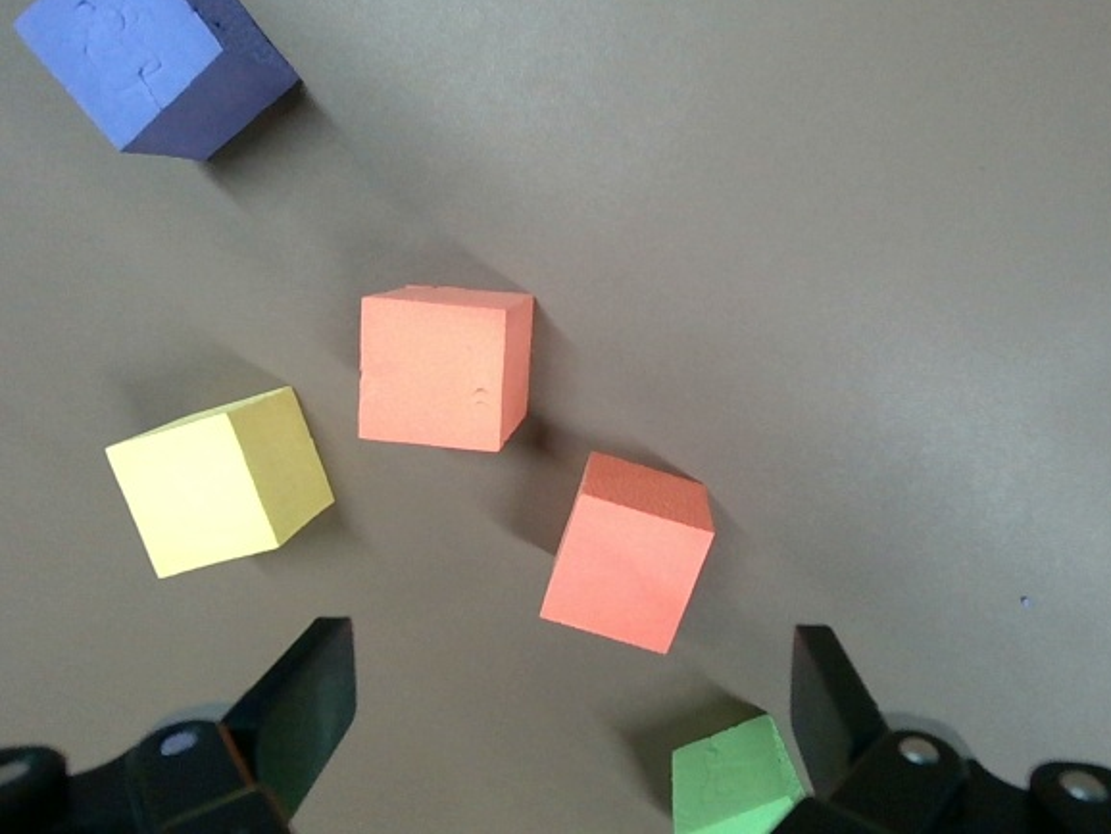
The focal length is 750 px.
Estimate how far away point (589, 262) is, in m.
0.353
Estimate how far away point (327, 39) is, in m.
0.336
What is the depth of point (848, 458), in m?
0.368
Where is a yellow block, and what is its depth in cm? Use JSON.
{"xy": [218, 481], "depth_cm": 32.0}
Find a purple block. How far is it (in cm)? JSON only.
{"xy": [156, 43], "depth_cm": 28.4}
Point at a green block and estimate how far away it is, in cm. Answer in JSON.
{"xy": [735, 779], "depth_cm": 36.6}
